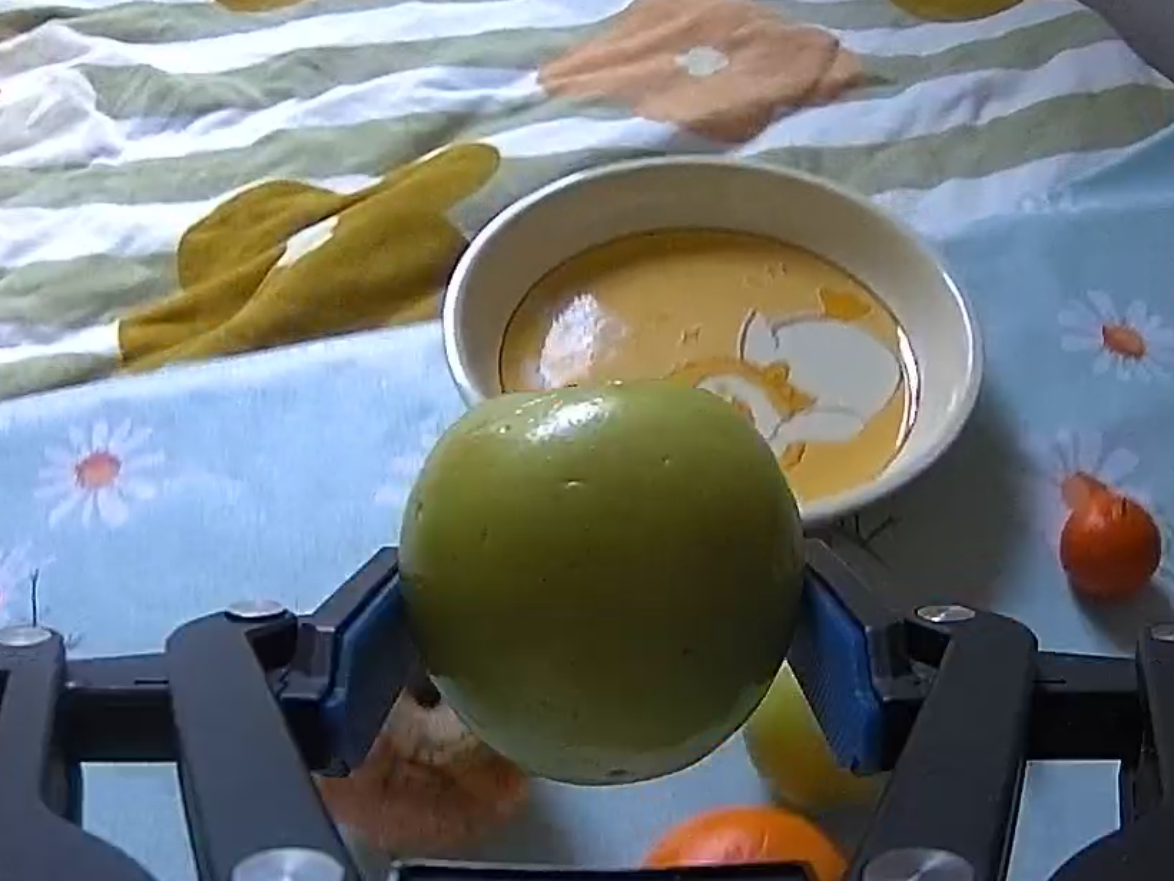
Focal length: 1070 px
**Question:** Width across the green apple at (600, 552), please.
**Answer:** 4.9cm

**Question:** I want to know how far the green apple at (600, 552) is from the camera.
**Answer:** 12.0cm

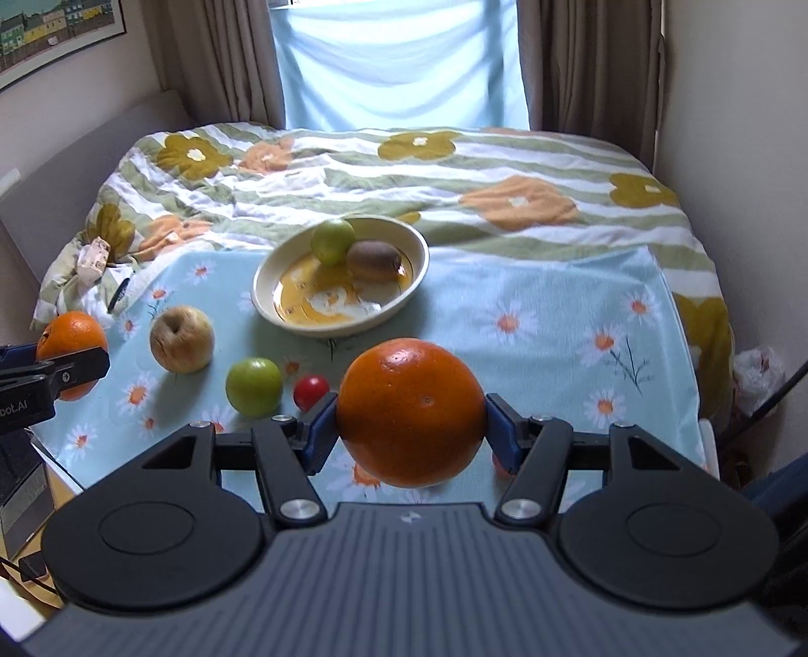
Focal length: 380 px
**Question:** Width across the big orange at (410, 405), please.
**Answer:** 5.0cm

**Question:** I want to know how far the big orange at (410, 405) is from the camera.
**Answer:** 11.5cm

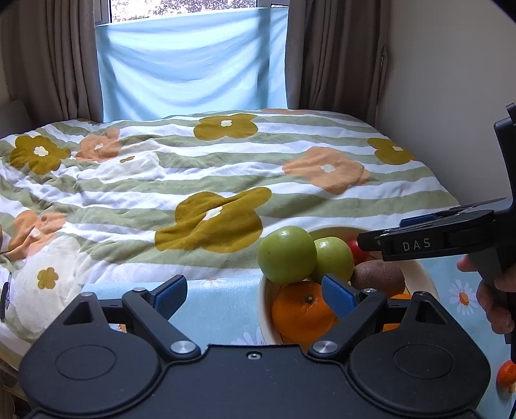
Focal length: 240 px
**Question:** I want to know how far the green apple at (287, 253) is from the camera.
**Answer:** 20.1cm

